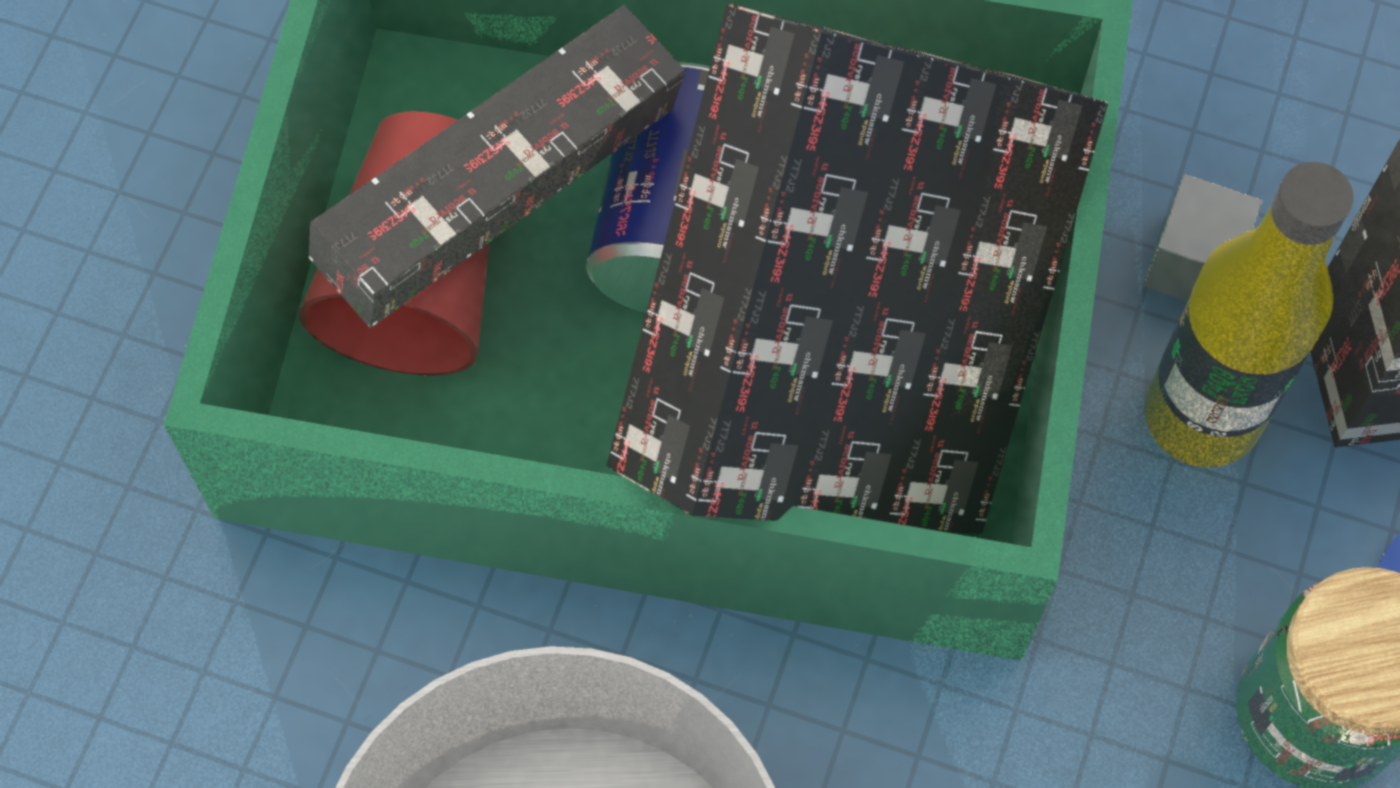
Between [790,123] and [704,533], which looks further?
[704,533]

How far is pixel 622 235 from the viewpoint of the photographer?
44.41 inches

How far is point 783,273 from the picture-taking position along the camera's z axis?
977 mm

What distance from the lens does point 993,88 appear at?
1018 mm

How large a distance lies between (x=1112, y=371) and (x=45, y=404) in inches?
21.18

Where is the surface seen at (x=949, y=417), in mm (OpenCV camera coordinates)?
(114, 11, 1065)

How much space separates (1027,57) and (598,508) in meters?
0.330

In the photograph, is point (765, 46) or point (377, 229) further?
point (377, 229)

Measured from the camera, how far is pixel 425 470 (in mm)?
1028

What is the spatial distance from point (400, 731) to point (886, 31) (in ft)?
1.401

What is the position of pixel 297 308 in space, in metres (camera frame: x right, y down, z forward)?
(-0.205, -0.044, 1.187)

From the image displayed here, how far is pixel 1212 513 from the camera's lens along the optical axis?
114.9 centimetres

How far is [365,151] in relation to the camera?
1.225m

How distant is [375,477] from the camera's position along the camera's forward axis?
1.048 metres

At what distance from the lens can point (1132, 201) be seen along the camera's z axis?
3.995 feet

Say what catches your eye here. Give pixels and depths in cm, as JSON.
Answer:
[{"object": "box", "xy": [494, 165], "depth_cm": 107.8}]

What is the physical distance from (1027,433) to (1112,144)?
15.3 centimetres

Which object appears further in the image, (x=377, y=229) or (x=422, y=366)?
(x=422, y=366)
